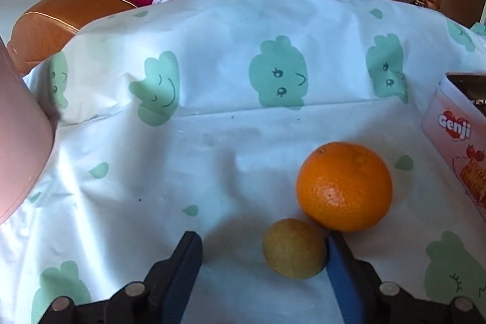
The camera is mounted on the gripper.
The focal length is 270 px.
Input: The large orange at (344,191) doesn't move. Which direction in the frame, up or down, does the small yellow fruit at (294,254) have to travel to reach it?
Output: up
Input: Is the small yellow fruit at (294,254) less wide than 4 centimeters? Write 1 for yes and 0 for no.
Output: 1
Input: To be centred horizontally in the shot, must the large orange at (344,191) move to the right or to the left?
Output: left
